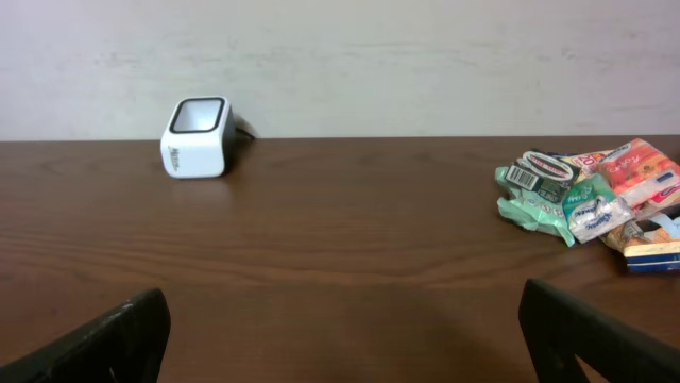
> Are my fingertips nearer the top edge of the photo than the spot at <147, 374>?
yes
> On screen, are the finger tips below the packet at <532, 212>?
yes
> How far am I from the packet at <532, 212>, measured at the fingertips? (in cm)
34.6 centimeters
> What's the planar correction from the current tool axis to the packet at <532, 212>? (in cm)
20.9 centimeters right; 10.4 centimeters down
